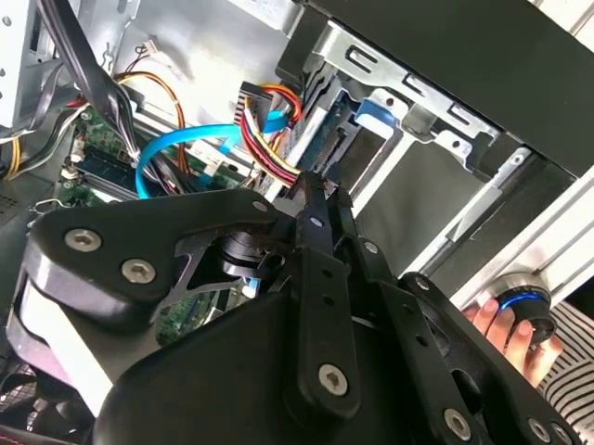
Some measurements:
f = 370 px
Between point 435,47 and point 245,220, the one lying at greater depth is point 435,47.
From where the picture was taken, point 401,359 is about 78 millimetres away.
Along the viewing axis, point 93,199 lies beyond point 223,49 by 56 millimetres.
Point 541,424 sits 79 millimetres from the camera.
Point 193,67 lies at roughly 295 millimetres from the camera.
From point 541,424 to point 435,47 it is 115 millimetres.
